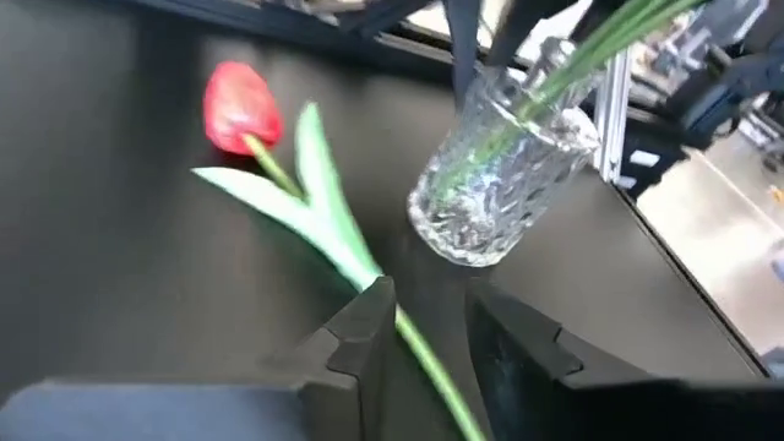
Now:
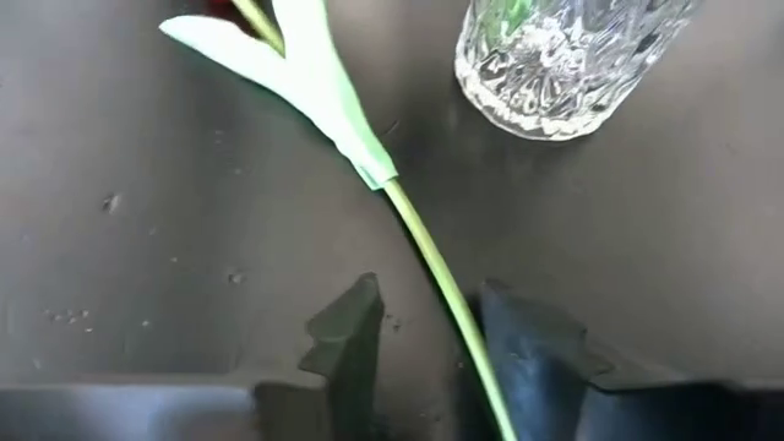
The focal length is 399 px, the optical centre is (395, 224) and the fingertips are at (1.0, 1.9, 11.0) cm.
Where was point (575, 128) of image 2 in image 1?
[486, 260]
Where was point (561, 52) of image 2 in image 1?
[482, 214]
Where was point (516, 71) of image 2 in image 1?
[453, 221]
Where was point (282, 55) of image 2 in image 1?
[308, 207]
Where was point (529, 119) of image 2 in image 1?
[458, 251]
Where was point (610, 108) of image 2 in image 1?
[507, 250]
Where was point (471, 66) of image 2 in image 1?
[423, 213]
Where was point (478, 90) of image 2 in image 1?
[426, 228]
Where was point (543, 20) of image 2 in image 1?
[472, 195]
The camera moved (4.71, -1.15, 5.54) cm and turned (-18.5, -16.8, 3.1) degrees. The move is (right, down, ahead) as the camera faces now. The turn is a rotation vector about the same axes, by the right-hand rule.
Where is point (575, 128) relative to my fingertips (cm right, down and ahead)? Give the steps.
Match in image 1: (486, 260)
Lens distortion: small
Without the rotation = (486, 260) rotated by (18.5, 16.8, -3.1) degrees = (626, 115)
Parallax in x = 626 - 575 = 51 px
Pixels from centre = 626 - 395 = 231 px
Depth = (focal length * move right - pixels from centre * move ahead) / parallax = (399 * 4.71 - 231 * 5.54) / 51 = (1879.29 - 1279.74) / 51 = 599.55 / 51 = 11.8 cm
Right of the camera = (x - centre x) * depth / focal length = (575 - 395) * 11.8 / 399 = 5.3 cm
Down from the camera = (y - centre y) * depth / focal length = (128 - 224) * 11.8 / 399 = -2.8 cm
From the fingertips = (right, down, depth) - fingertips = (5.3, -2.8, 11.8) - (1.0, 1.9, 11.0) = (4.3, -4.7, 0.8) cm
Would the fingertips close on that exact spot? no
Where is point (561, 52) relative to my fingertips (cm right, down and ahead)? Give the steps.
Match in image 1: (482, 214)
Lens distortion: small
Without the rotation = (482, 214) rotated by (18.5, 16.8, -3.1) degrees = (625, 59)
Parallax in x = 625 - 561 = 64 px
Pixels from centre = 625 - 395 = 230 px
Depth = (focal length * move right - pixels from centre * move ahead) / parallax = (399 * 4.71 - 230 * 5.54) / 64 = (1879.29 - 1274.2) / 64 = 605.09 / 64 = 9.5 cm
Right of the camera = (x - centre x) * depth / focal length = (561 - 395) * 9.5 / 399 = 4.0 cm
Down from the camera = (y - centre y) * depth / focal length = (52 - 224) * 9.5 / 399 = -4.1 cm
From the fingertips = (right, down, depth) - fingertips = (4.0, -4.1, 9.5) - (1.0, 1.9, 11.0) = (3.0, -6.0, -1.5) cm
Would the fingertips close on that exact spot? no
